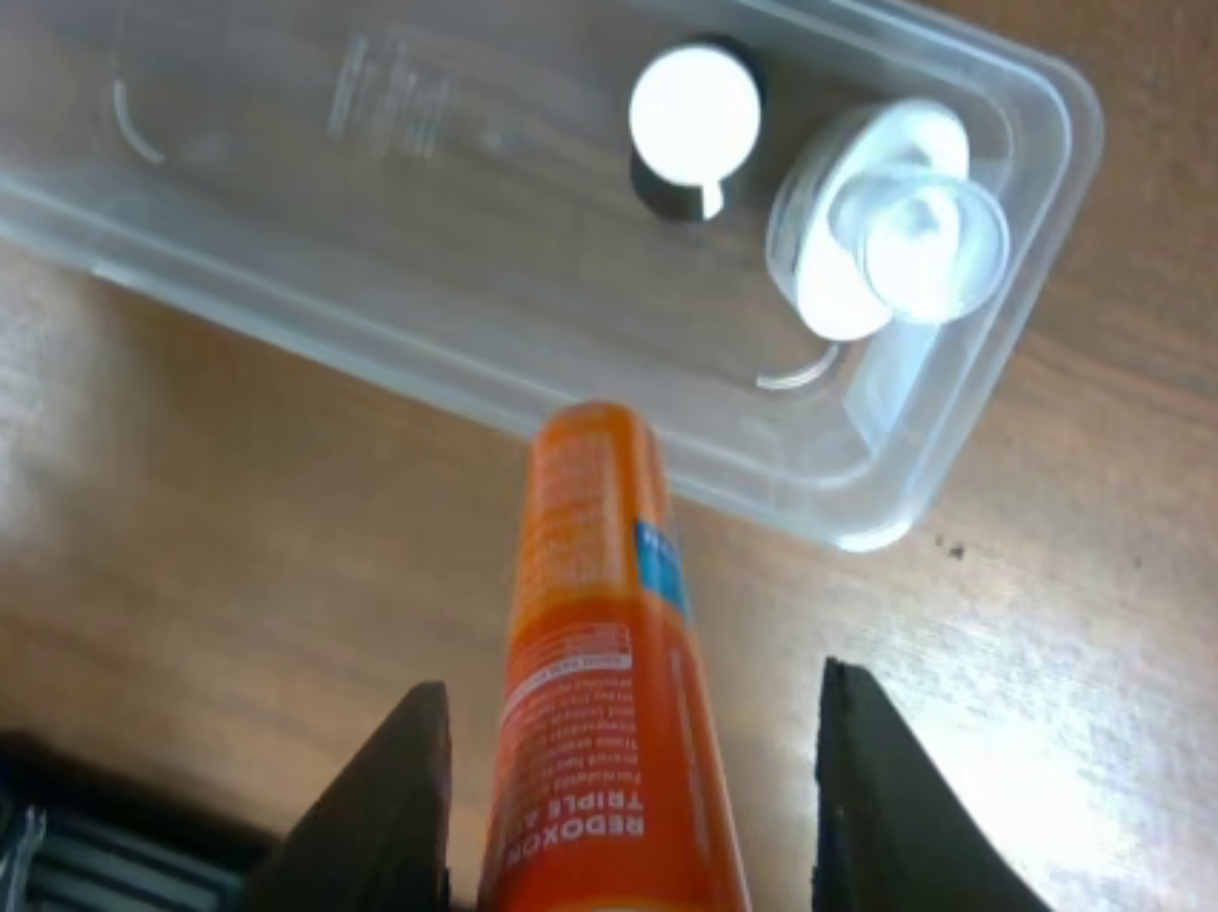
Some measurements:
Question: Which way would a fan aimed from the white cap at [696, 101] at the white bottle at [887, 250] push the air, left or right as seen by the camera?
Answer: right

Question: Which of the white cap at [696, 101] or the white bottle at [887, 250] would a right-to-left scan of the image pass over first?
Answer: the white bottle

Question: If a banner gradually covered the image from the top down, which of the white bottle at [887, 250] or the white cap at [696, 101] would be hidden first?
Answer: the white cap

